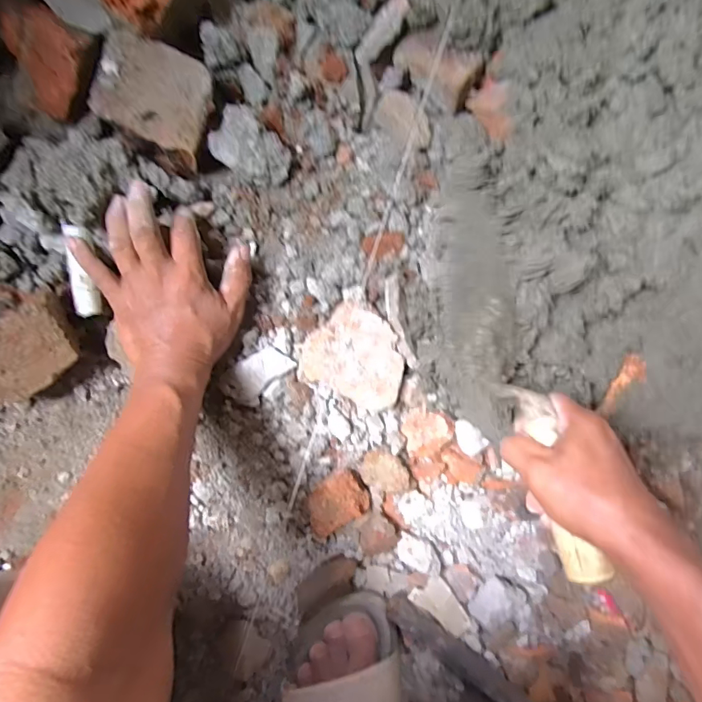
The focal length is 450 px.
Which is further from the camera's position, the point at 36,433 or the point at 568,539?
the point at 36,433

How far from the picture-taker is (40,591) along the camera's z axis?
0.18m

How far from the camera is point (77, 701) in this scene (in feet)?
0.54

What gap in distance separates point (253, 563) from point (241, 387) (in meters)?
0.17

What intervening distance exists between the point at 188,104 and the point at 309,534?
0.39 meters

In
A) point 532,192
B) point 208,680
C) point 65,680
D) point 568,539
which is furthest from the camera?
point 208,680

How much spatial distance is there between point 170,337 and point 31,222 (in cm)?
14.5

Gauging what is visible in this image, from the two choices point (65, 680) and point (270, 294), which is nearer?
point (65, 680)

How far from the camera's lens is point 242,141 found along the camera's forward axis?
374 mm

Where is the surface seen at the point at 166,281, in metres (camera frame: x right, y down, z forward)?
(-0.142, -0.053, 0.346)

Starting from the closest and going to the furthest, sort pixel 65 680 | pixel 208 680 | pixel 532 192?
1. pixel 65 680
2. pixel 532 192
3. pixel 208 680

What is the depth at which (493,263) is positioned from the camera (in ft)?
1.29

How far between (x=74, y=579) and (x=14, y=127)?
37.4 cm

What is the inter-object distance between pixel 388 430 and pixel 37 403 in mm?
313

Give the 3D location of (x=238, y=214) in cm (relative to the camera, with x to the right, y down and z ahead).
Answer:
(-10.2, -12.3, 40.8)

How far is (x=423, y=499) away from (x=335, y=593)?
0.12 m

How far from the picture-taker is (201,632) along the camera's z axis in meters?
0.41

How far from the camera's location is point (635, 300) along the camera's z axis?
409mm

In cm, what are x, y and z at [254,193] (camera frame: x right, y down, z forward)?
(-8.6, -14.2, 40.5)

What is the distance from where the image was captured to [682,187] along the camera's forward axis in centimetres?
38.1

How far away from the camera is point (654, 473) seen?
435 millimetres

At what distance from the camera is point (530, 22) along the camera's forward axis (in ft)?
1.26

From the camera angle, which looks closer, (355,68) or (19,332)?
(19,332)
